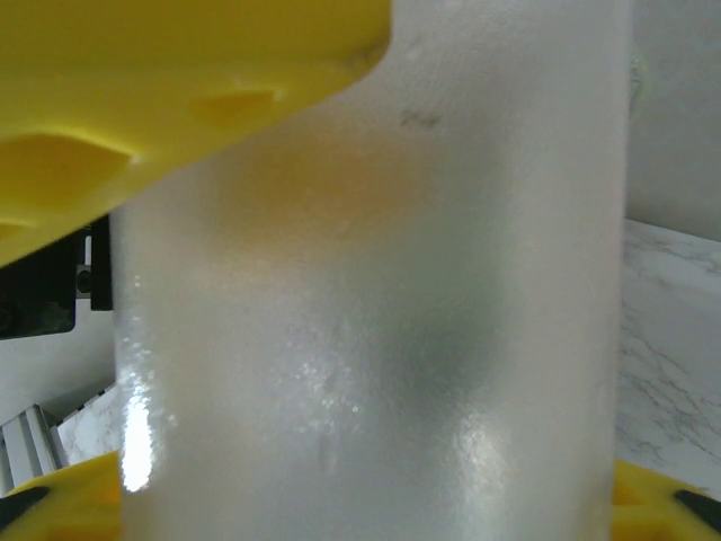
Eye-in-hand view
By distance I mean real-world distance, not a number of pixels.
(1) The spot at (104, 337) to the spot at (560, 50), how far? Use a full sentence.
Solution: The Euclidean distance from the spot at (104, 337) to the spot at (560, 50) measures 0.703 meters.
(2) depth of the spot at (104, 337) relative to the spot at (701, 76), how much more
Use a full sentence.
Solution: Measured from the camera, the spot at (104, 337) sits behind the spot at (701, 76) by 0.165 meters.
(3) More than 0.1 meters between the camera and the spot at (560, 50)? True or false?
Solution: false
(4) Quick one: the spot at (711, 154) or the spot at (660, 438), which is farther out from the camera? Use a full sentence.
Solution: As for the spot at (660, 438) and the spot at (711, 154), the farther away is the spot at (711, 154).
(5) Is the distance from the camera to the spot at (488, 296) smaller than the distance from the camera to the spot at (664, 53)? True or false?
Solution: true
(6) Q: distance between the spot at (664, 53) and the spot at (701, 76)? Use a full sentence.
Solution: The 3D distance between the spot at (664, 53) and the spot at (701, 76) comes to 0.044 meters.
